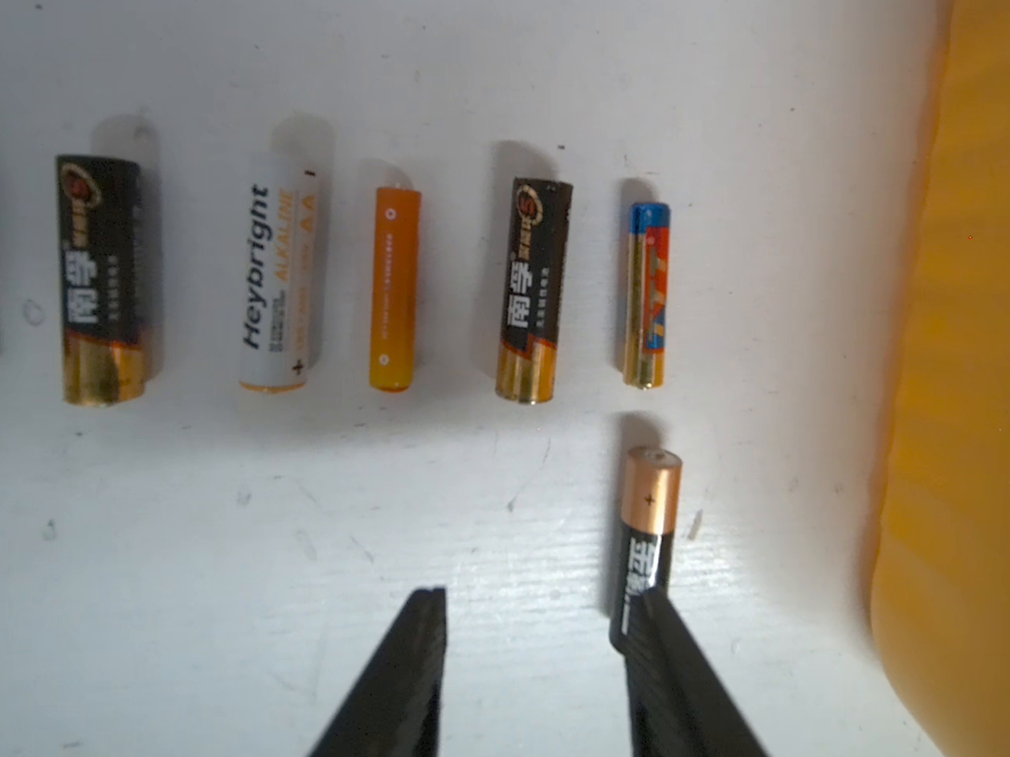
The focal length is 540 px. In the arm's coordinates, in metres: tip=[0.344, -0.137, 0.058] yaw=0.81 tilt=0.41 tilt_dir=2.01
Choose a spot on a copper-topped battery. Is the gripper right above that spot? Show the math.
Copper-topped battery: pixel (649, 516)
Spot straight below the gripper: (515, 497)
Offset right in the image ≈ 0.031 m
Offset up in the image ≈ -0.001 m
Image right, in the arm's axes = (cos(yaw), sin(yaw)) = (cos(0.81), sin(0.81)) = (0.689, 0.724)
Image up, in the arm's axes = (-sin(yaw), cos(yaw)) = (-0.724, 0.689)
Move = offset right × image right + offset up × image up = 0.031 × (0.689, 0.724) + (-0.001) × (-0.724, 0.689) = (0.022, 0.022) m
New position = tip + move = (0.344, -0.137) + (0.022, 0.022) = (0.366, -0.115) m
Length of the move = √(0.022² + 0.022²) = 0.031 m
Lined up (within 0.02 m)? 0.031 ≥ 0.02, so no
